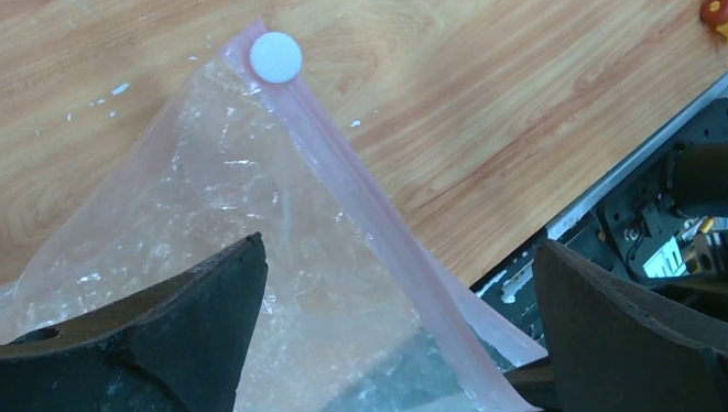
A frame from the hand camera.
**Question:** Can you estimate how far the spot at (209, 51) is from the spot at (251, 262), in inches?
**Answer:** approx. 6.4 in

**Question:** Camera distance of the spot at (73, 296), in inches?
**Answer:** approx. 9.6 in

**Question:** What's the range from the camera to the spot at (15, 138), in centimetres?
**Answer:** approx. 23.1 cm

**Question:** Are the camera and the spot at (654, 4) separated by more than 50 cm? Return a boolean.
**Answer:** false

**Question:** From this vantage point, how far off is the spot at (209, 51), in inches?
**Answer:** approx. 10.2 in

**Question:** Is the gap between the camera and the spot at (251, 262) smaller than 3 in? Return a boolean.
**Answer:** false

